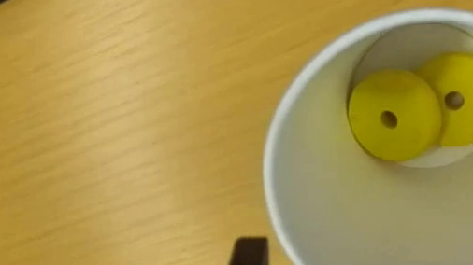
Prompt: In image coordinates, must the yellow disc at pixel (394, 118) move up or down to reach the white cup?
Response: down

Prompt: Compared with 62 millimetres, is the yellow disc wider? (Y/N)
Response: N

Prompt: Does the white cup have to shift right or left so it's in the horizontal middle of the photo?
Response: left

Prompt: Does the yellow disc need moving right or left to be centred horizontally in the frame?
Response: left

